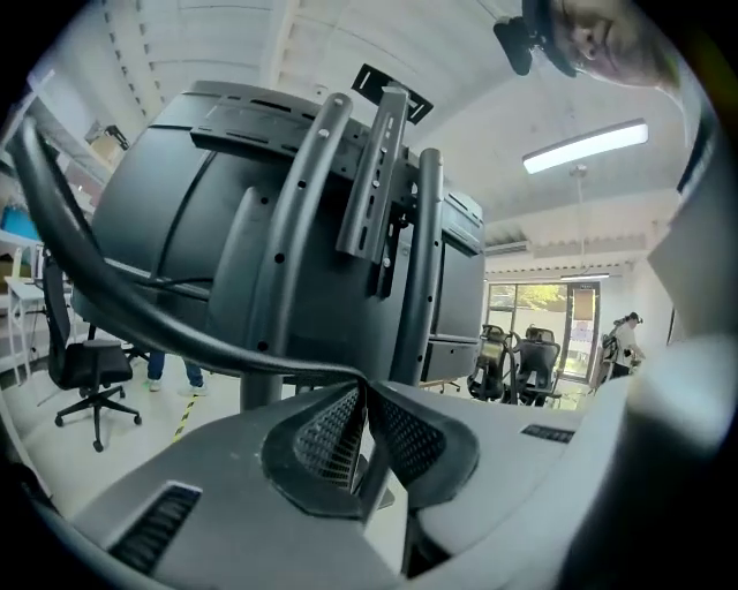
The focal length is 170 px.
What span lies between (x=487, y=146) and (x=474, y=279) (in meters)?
1.901

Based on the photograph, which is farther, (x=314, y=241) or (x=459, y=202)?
(x=459, y=202)

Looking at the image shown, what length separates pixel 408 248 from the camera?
14.75 inches

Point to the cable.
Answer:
(198,349)

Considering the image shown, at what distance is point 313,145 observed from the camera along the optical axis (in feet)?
0.619

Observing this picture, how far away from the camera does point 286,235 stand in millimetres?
174

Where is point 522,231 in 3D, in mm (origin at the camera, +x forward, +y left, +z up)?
(2472, -2932, 1109)

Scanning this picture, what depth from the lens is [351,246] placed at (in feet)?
0.824

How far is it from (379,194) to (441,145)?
2.006 metres

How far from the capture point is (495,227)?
2682 millimetres

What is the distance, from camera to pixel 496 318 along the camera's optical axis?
4.755 m

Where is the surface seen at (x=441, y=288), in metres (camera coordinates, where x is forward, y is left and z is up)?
(0.459, -0.211, 0.006)

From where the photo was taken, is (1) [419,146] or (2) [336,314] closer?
(2) [336,314]

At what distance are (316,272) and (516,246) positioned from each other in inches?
157.40

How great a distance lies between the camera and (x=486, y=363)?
1.584 metres

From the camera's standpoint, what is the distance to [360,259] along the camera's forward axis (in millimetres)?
317

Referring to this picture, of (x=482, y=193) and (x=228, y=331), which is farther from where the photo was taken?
(x=482, y=193)

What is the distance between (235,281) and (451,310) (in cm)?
51.8
